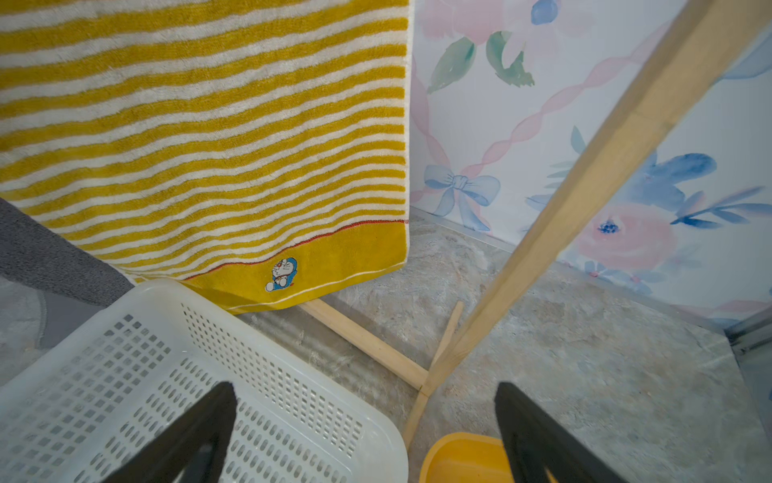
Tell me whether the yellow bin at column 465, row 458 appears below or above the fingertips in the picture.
The yellow bin at column 465, row 458 appears below the fingertips in the picture.

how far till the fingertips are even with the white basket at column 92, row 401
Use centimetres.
13 centimetres in the pointing direction.

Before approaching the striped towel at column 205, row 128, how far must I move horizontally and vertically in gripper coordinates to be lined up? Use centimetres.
The gripper should go 13 centimetres left and 7 centimetres up.

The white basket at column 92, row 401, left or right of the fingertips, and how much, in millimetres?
It comes to 303 millimetres left.

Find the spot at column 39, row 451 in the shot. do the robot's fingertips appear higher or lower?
In the shot, the robot's fingertips appear higher than the spot at column 39, row 451.

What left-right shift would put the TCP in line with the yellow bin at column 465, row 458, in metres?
Maybe 0.11 metres right.

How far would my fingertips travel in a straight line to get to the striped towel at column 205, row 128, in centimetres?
About 22 centimetres from the striped towel at column 205, row 128.

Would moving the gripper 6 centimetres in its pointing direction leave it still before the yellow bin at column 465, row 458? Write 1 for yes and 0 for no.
1

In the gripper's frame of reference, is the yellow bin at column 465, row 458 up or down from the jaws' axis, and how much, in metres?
The gripper's vertical error to the yellow bin at column 465, row 458, expressed in its own frame, is 0.25 metres down.

